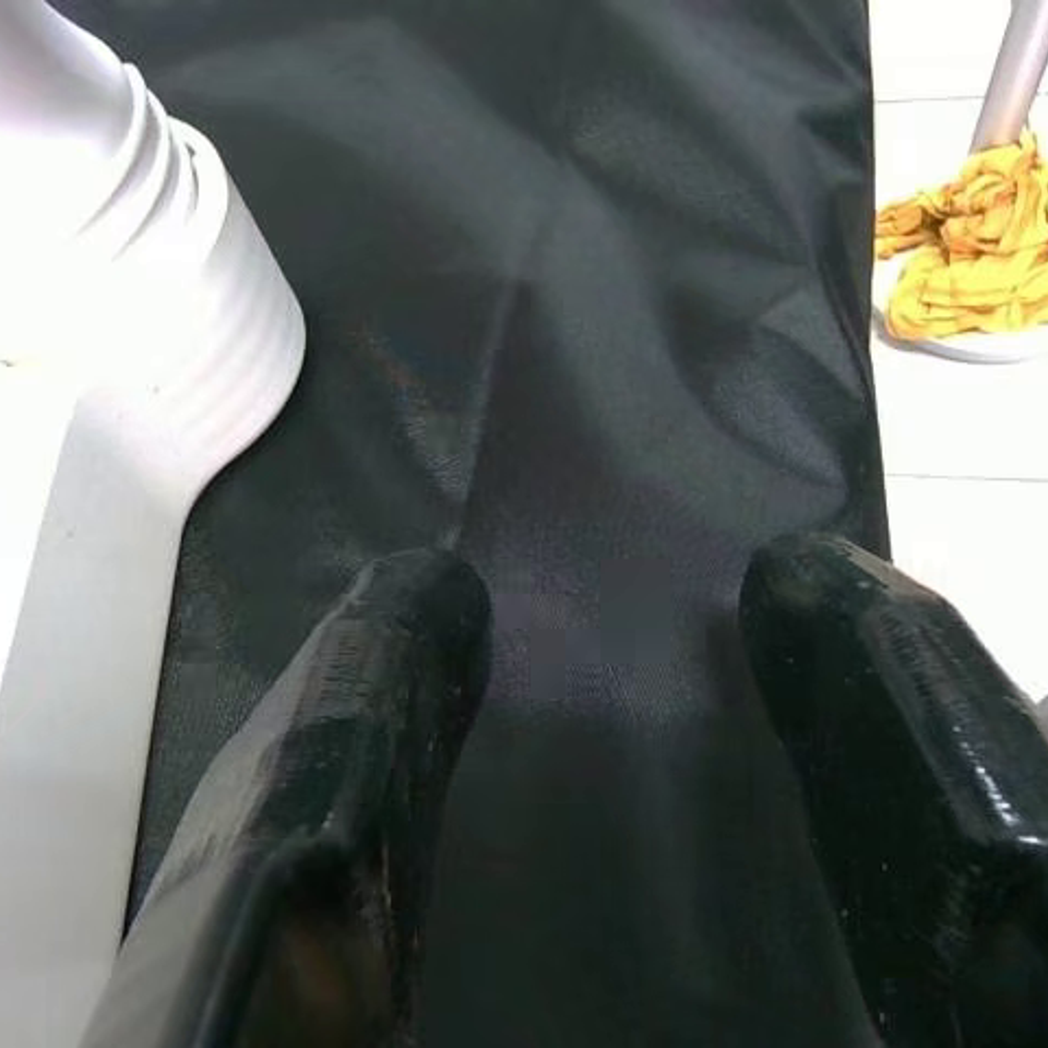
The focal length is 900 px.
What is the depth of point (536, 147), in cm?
17.2
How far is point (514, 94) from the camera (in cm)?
17.9
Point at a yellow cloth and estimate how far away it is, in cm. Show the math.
Position in the image: (1018, 241)
Edges: (960, 171), (1037, 324)
Size in pixels = √((1037 − 960)² + (324 − 171)²) = 171 px
Real size ≈ 17.7 cm
Distance = focal length × real size ÷ size in pixels = 900 × 17.7 ÷ 171 = 93.2 cm
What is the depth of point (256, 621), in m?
0.127
